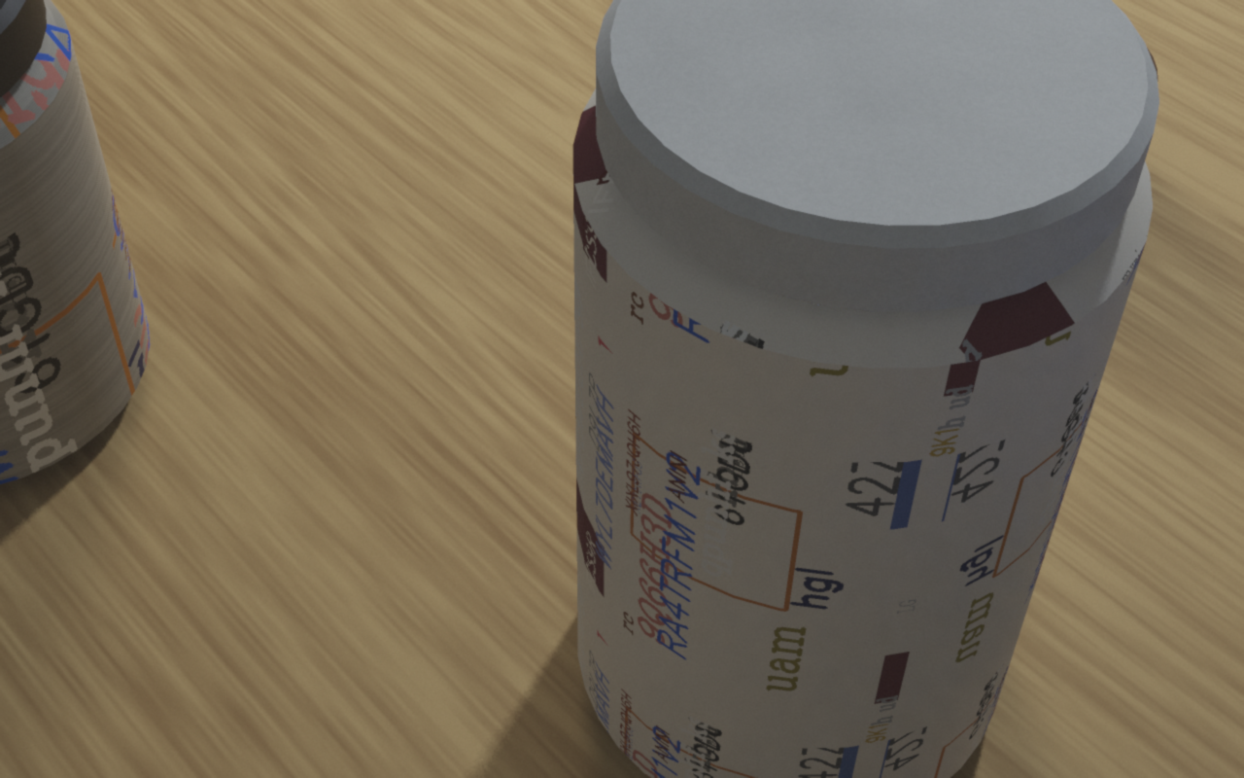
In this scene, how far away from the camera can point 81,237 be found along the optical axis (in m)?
0.35

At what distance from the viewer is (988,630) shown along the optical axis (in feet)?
0.93

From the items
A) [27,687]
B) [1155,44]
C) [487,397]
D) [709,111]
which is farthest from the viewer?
[1155,44]

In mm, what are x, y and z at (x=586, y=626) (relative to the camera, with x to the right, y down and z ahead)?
(-7, 44, 315)

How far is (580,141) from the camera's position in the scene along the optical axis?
0.821 feet

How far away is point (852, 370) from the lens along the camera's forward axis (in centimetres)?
22.2

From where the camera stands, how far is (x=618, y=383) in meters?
0.25

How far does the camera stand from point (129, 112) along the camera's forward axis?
1.510 feet

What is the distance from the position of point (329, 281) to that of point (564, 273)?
0.188 ft

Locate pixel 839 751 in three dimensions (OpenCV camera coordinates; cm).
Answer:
(3.7, 6.2, 29.2)

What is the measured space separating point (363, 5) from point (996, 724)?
281 mm

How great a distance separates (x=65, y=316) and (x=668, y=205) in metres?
0.17

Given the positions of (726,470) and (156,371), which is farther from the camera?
(156,371)

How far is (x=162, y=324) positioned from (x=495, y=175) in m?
0.09

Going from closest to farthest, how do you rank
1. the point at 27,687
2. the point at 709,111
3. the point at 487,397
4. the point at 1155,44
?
the point at 709,111
the point at 27,687
the point at 487,397
the point at 1155,44

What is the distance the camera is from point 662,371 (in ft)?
0.78

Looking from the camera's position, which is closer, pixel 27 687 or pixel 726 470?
pixel 726 470

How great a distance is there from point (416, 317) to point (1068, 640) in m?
0.17

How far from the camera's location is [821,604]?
0.854 feet

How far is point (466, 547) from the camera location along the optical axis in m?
0.36

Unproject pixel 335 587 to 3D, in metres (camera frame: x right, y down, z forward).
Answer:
(-0.060, 0.041, 0.355)

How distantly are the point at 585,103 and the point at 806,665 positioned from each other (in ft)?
0.76
